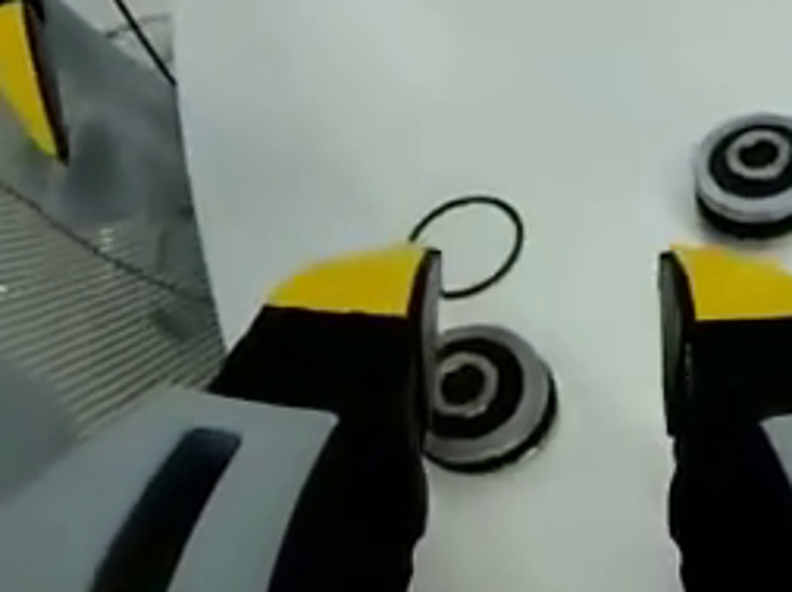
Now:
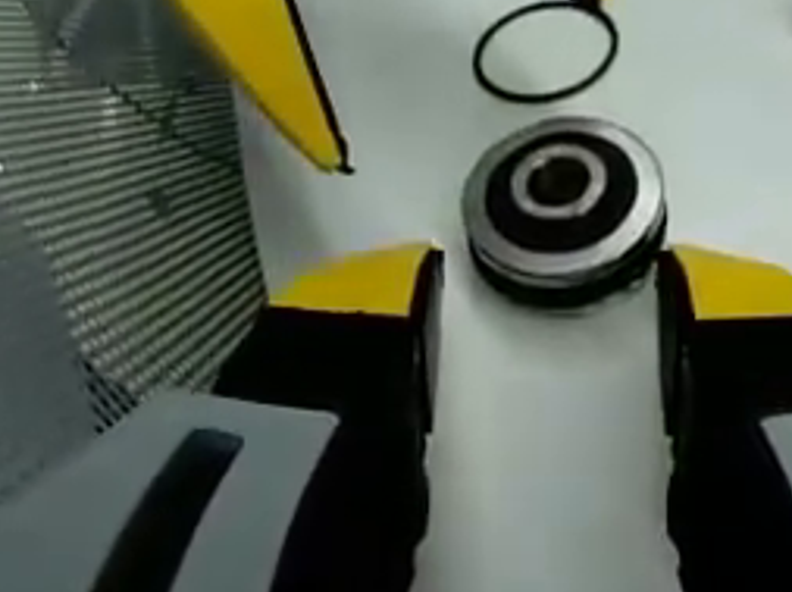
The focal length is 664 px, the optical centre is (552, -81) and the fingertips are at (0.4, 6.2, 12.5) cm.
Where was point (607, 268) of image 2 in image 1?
[508, 447]
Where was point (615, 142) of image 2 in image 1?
[509, 348]
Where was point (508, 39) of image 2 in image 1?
[434, 233]
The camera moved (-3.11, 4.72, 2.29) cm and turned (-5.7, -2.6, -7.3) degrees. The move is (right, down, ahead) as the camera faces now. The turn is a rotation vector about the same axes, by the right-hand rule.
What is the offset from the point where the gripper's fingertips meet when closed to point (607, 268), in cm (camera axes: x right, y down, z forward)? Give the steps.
Match in image 1: (508, 447)
Lens distortion: too large to triangulate
Depth ≈ 11.4 cm
Right of the camera ≈ 1.1 cm
Down from the camera ≈ 6.7 cm
From the fingertips = (right, down, depth) − fingertips = (1.1, 6.7, 11.4) − (0.4, 6.2, 12.5) = (0.7, 0.5, -1.1) cm
Between the fingers? yes
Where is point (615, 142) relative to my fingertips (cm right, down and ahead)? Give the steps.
Match in image 1: (509, 348)
Lens distortion: too large to triangulate
Depth ≈ 13.4 cm
Right of the camera ≈ 1.3 cm
Down from the camera ≈ 4.7 cm
From the fingertips = (right, down, depth) − fingertips = (1.3, 4.7, 13.4) − (0.4, 6.2, 12.5) = (0.9, -1.5, 0.9) cm
Between the fingers? maybe
